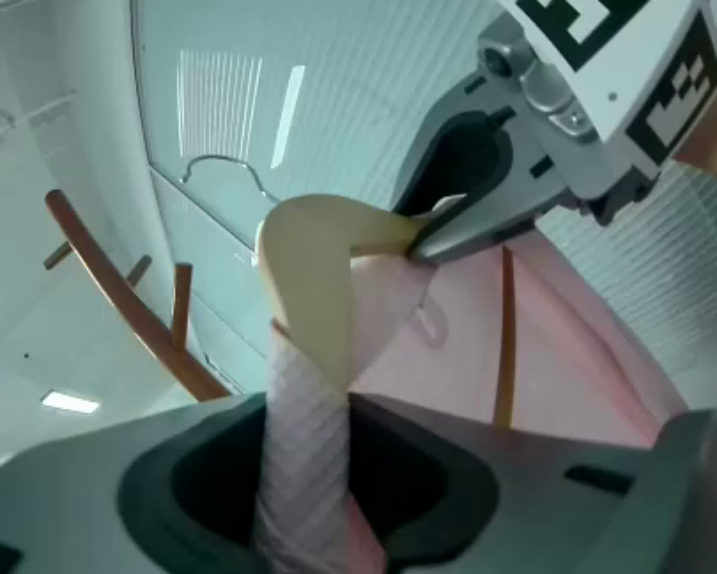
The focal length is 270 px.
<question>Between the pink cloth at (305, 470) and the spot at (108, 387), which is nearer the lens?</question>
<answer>The pink cloth at (305, 470).</answer>
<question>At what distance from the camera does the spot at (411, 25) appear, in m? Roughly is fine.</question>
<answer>0.29 metres.</answer>
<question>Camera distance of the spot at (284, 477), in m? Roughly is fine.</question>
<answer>0.07 metres.</answer>
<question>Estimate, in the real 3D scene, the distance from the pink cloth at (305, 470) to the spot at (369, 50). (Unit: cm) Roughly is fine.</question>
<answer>50 centimetres.</answer>
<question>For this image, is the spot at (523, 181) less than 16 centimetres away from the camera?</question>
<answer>Yes.</answer>
